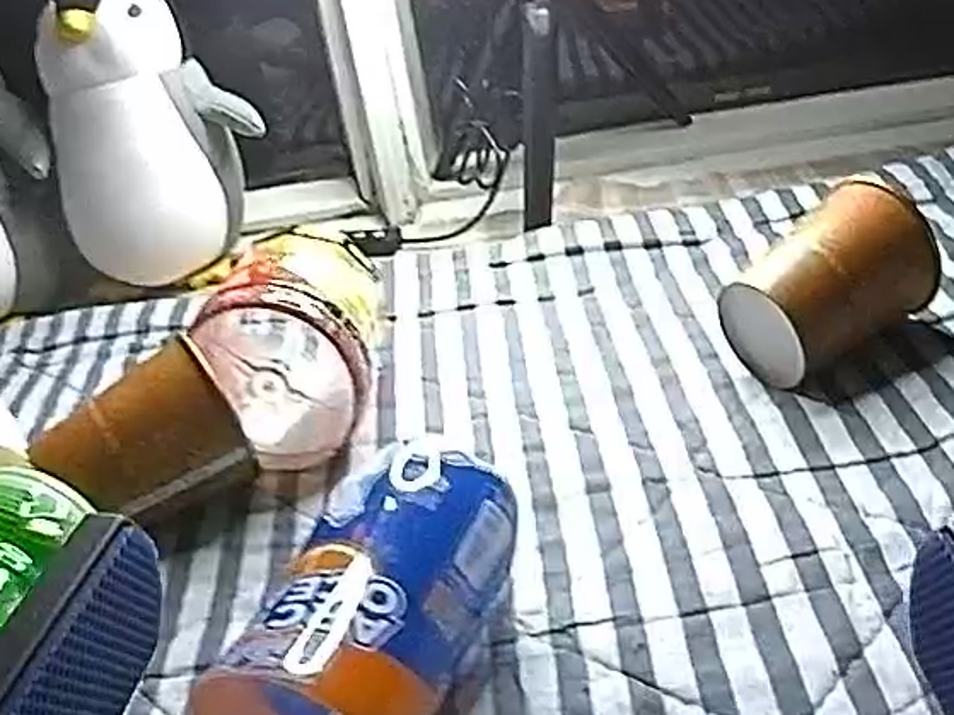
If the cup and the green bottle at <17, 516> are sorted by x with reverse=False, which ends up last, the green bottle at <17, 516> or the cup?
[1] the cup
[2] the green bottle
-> 1
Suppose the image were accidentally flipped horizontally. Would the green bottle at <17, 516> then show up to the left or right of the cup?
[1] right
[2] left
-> 1
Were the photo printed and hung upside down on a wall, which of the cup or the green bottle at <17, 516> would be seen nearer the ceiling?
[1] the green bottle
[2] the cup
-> 1
